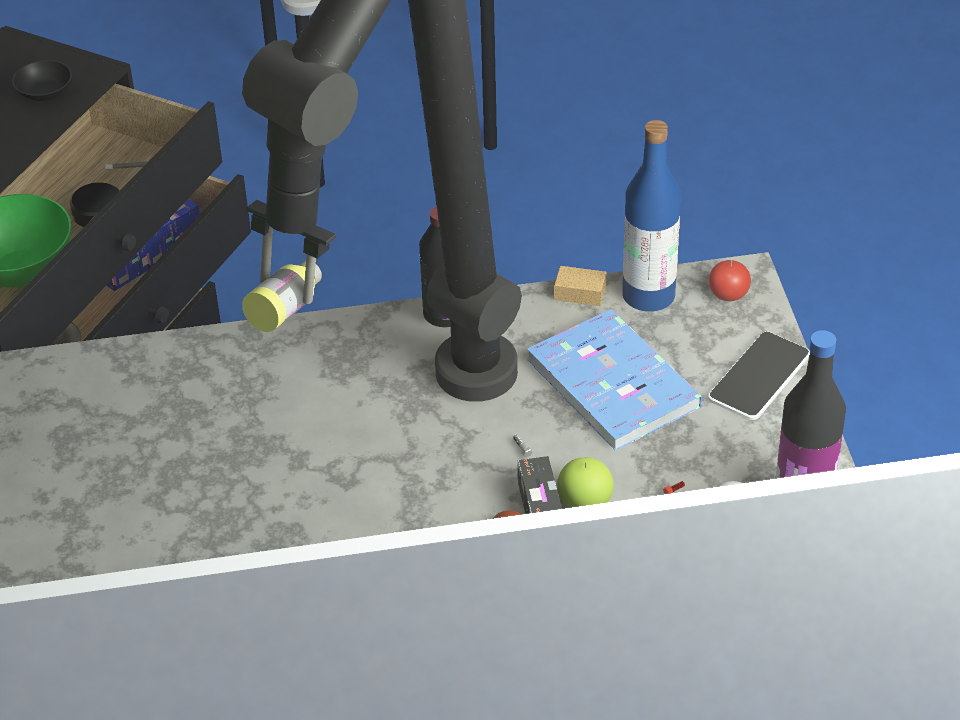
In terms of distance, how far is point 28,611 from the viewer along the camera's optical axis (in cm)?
203.2

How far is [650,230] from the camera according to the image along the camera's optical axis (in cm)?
285.4

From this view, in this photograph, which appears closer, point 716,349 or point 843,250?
point 716,349

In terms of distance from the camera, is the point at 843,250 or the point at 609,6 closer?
the point at 843,250

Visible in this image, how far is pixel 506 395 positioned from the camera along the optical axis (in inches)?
112.04

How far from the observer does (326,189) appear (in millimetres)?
4354

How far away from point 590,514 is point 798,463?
0.573 meters

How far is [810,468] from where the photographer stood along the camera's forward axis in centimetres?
258.0

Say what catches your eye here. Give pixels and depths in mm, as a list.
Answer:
- box (580, 285): 2958 mm

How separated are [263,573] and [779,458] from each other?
32.26 inches

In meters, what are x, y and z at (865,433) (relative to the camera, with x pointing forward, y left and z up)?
(3.815, -0.707, -0.135)

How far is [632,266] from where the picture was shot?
291.4cm

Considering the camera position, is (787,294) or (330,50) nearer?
(330,50)

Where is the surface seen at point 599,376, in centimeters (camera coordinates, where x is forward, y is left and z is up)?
(283.7, -16.3, -2.2)

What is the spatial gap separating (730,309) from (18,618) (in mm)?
1268

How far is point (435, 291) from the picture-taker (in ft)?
9.051

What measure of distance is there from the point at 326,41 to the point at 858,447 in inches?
72.03

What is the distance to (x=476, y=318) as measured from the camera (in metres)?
2.724
